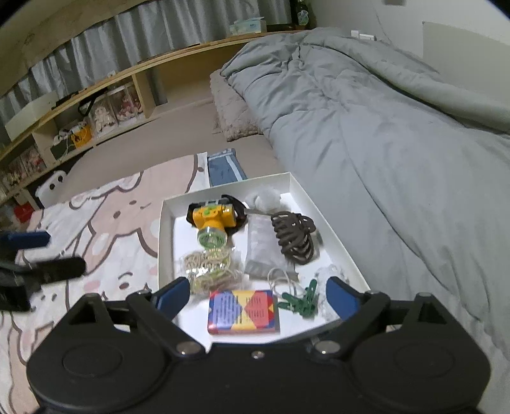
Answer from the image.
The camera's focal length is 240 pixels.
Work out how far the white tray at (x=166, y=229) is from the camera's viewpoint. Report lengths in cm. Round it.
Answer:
42 cm or so.
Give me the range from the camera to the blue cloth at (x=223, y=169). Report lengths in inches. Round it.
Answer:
Depth: 23 in.
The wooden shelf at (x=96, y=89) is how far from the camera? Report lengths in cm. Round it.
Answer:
Its depth is about 79 cm.
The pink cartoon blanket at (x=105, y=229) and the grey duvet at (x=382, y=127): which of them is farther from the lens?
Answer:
The pink cartoon blanket is the more distant one.
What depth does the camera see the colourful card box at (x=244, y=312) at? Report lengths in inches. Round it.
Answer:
Somewhere near 12 in.
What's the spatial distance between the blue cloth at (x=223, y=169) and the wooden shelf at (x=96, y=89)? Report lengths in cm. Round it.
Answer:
That's roughly 88 cm.
